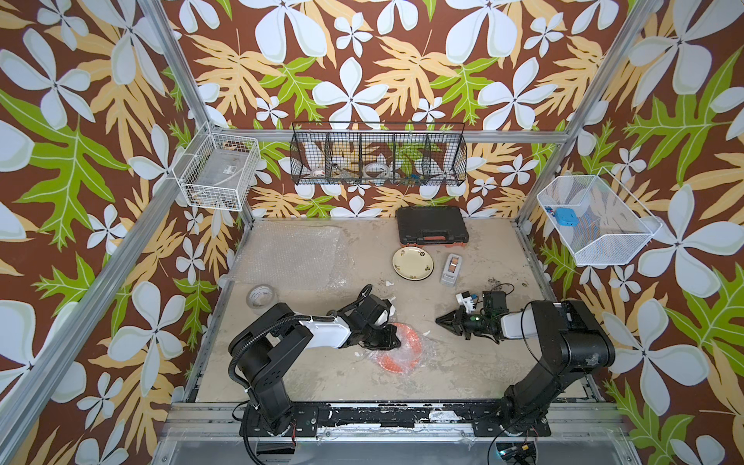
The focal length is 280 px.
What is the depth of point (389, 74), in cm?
81.4
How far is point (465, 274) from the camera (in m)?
1.05
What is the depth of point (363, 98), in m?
0.86
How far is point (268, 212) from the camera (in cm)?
124.5
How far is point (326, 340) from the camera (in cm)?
59.0
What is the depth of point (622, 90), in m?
0.77
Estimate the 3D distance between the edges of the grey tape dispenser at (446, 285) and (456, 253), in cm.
12.3
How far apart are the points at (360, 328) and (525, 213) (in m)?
0.92
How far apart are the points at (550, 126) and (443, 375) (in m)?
0.87
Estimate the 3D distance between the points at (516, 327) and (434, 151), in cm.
62.0
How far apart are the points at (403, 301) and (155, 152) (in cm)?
83.1
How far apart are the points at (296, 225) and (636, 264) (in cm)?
109.9
